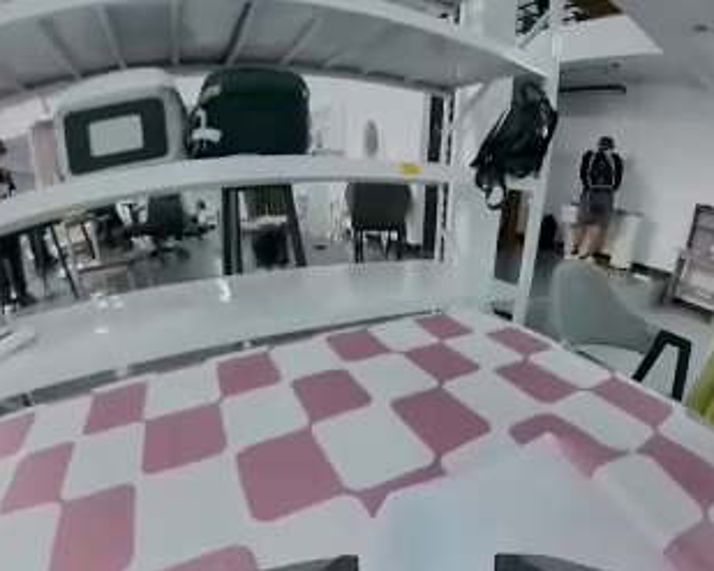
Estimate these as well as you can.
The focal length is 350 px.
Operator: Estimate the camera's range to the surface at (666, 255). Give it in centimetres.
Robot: 346.3 cm
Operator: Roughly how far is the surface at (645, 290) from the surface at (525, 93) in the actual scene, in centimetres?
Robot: 331.5 cm
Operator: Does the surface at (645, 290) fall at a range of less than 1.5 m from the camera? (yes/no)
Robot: No
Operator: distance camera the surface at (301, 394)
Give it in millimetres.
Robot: 334 mm
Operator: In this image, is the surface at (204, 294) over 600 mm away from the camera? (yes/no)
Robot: Yes
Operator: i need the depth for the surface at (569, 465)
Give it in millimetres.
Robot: 208 mm
